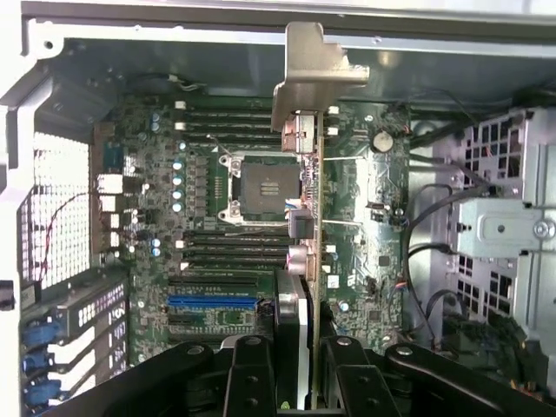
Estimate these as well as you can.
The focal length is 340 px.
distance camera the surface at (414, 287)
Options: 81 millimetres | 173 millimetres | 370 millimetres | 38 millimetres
370 millimetres
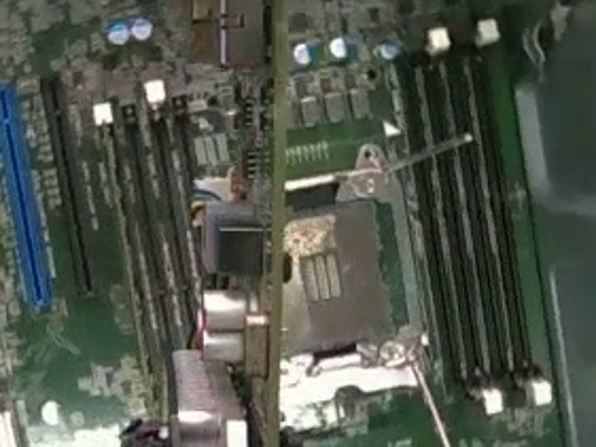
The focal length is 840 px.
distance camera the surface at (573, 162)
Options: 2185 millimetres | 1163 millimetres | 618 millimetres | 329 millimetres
329 millimetres
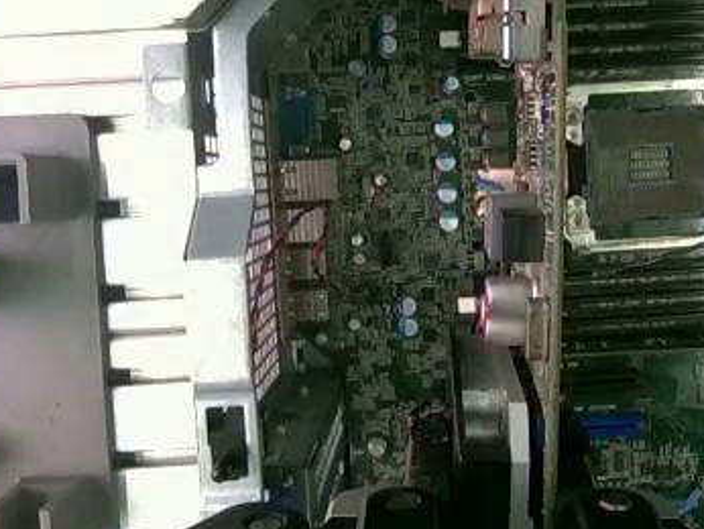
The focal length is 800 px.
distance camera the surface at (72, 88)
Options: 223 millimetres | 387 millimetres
387 millimetres
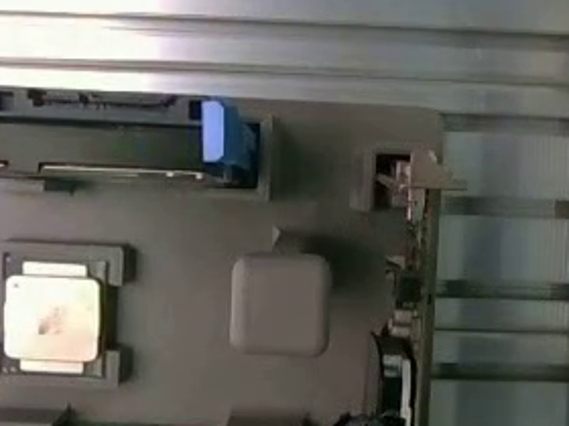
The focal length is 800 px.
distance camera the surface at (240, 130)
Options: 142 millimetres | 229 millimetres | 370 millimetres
229 millimetres
